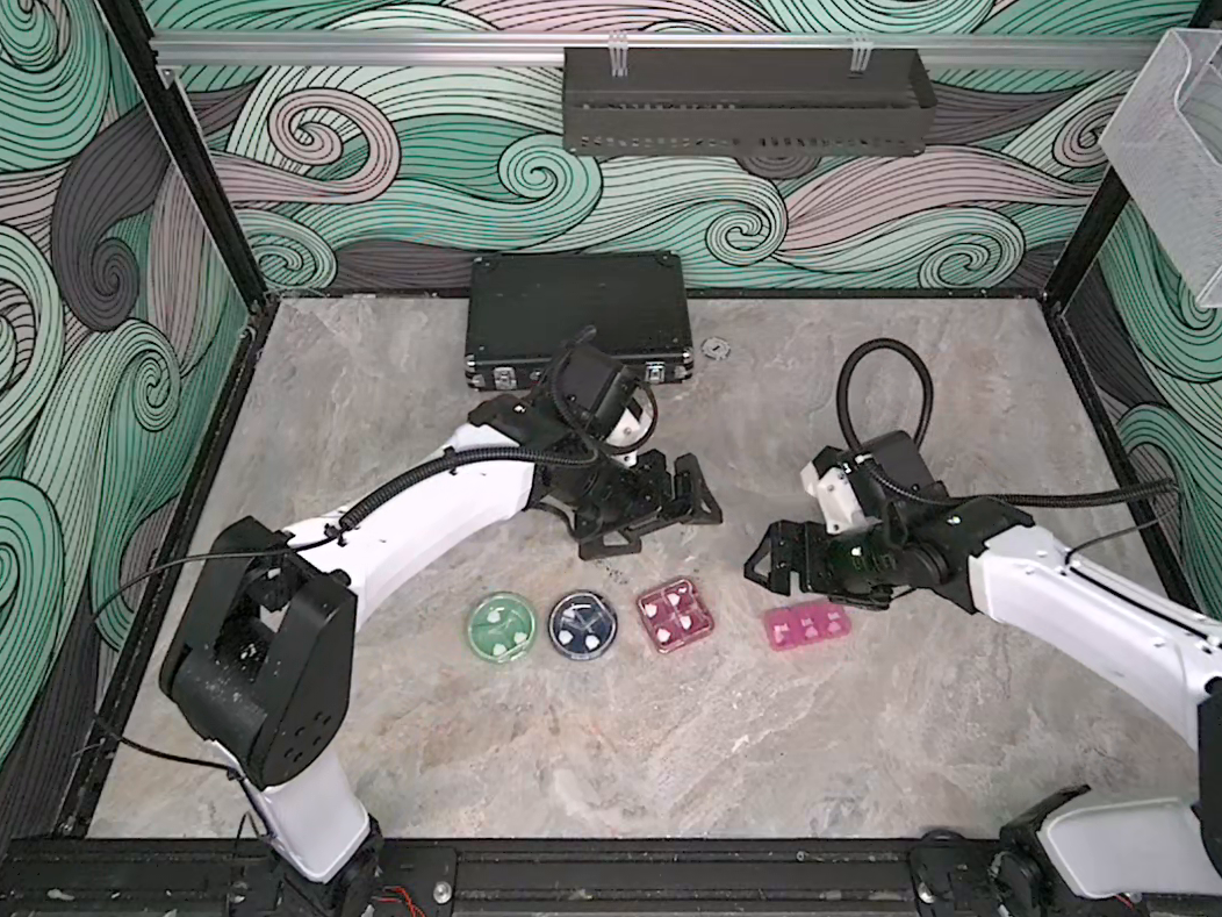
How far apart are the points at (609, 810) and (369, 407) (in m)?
0.581
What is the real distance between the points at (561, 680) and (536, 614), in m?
0.075
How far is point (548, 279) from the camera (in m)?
1.199
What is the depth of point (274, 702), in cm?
45.3
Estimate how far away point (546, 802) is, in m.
0.802
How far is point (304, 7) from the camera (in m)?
0.958
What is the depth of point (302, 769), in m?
0.489
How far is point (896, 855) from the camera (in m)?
0.779
